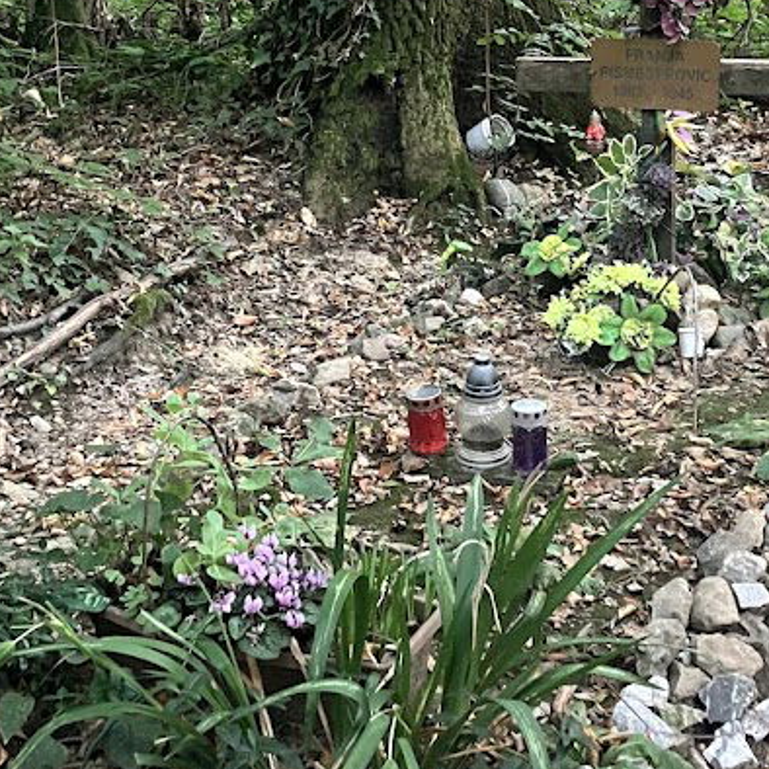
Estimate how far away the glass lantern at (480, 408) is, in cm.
364.6
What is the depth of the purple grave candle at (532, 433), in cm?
355.9
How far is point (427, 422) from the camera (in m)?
3.705
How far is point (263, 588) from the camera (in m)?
2.716
